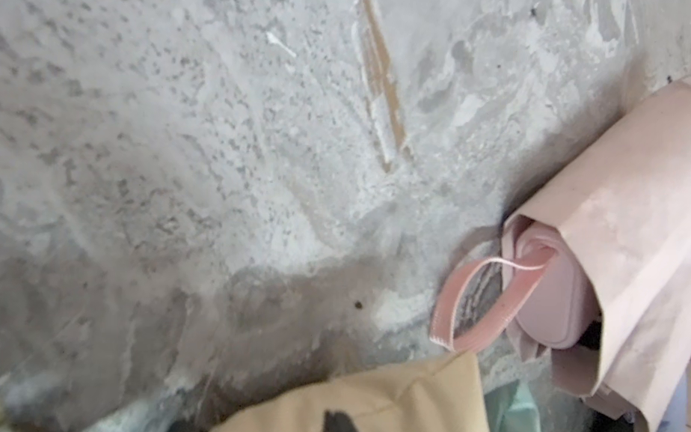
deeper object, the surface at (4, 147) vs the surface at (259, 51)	The surface at (259, 51)
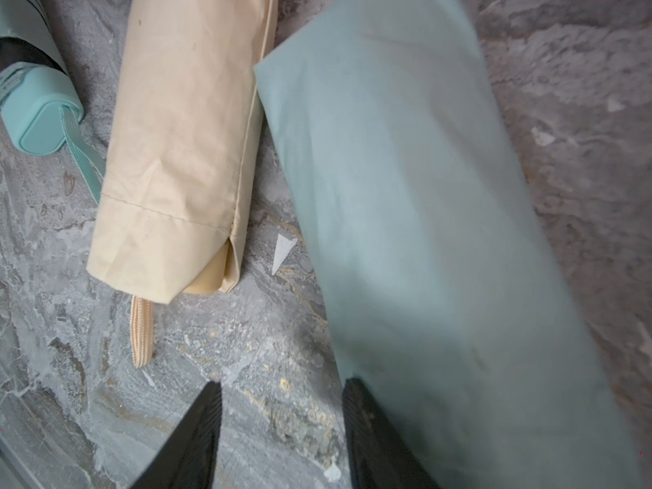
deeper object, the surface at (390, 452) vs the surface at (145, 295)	The surface at (145, 295)
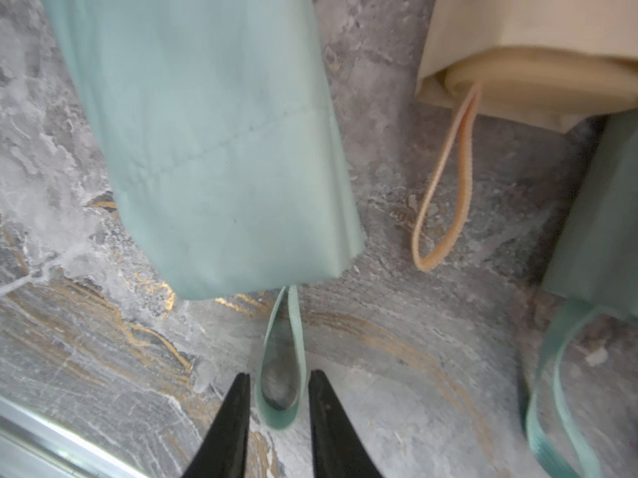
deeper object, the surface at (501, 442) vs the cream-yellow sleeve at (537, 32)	The surface at (501, 442)
